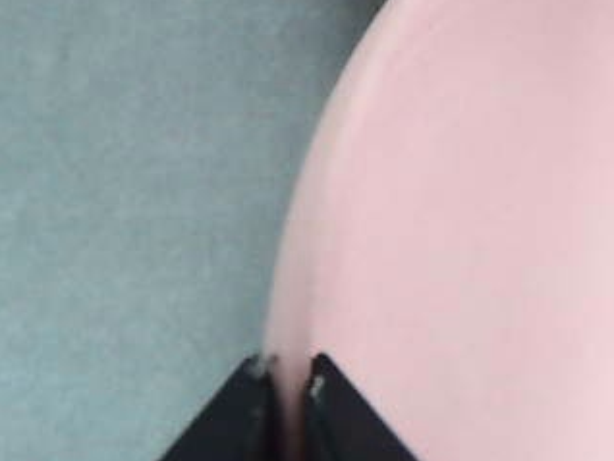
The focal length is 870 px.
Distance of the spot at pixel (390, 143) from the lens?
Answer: The spot at pixel (390, 143) sits about 6.7in away.
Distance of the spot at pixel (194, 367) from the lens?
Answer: The spot at pixel (194, 367) sits about 13.9in away.
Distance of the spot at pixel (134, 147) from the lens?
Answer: The spot at pixel (134, 147) sits about 14.2in away.
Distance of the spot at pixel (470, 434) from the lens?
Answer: The spot at pixel (470, 434) sits about 7.5in away.
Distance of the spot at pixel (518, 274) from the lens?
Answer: The spot at pixel (518, 274) sits about 7.9in away.
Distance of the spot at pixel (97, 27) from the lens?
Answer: The spot at pixel (97, 27) sits about 14.3in away.
